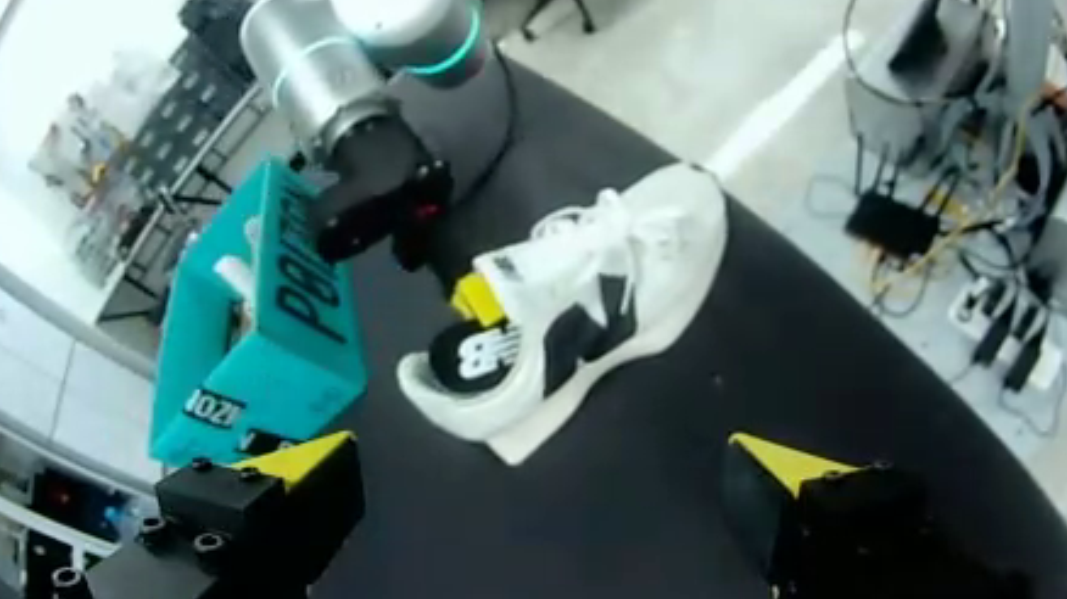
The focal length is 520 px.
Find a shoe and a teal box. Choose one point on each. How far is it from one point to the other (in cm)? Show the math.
Shoe: pixel (600, 293), depth ≈ 36.4 cm
Teal box: pixel (291, 373), depth ≈ 48.1 cm
Gap across the image ≈ 32.1 cm
Depth gap = 48.1 − 36.4 = 11.7 cm
Straight-line distance = √(gap across the image² + depth gap²) = √(32.1² + 11.7²) = 34.2 cm
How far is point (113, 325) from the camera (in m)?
2.607
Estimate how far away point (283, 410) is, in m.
0.505
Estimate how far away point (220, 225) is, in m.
0.745
